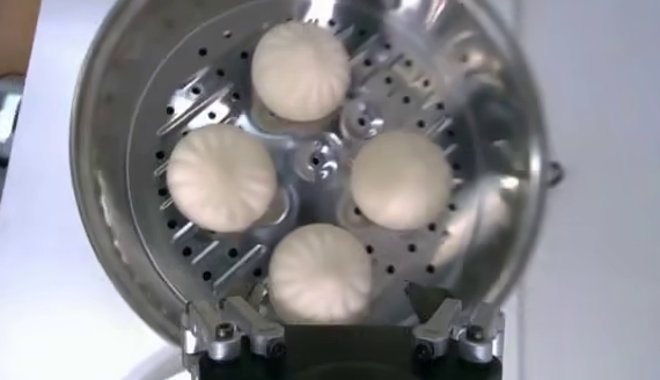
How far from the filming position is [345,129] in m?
0.31

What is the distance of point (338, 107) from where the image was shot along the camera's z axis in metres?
0.31

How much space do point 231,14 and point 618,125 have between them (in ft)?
1.73

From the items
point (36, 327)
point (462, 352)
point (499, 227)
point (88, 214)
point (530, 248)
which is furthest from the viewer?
point (36, 327)

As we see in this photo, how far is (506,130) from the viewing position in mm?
278

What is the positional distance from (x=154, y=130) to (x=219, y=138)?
71 millimetres

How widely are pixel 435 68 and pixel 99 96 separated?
0.823 feet

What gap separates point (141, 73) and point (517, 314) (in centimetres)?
46.9

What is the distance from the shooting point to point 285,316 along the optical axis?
24.8 cm

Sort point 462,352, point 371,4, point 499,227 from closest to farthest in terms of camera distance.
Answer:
point 462,352 → point 499,227 → point 371,4

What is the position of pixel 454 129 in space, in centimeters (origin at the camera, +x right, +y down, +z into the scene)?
(10.3, -5.0, 32.0)

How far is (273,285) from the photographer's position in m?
0.25

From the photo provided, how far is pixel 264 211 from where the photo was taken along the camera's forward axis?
26.4 cm

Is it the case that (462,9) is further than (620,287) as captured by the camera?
No

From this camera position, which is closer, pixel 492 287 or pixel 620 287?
pixel 492 287

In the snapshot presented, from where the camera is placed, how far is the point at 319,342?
153 mm

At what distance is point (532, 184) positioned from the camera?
0.25 m

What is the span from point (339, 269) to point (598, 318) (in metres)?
0.41

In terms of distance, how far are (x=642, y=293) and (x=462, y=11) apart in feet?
1.49

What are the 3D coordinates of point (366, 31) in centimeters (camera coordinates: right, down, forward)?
(3.0, -13.1, 31.9)

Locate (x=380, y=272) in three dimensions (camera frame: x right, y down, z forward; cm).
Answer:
(3.9, 6.4, 29.3)

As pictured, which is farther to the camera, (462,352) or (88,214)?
(88,214)

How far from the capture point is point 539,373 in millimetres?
449
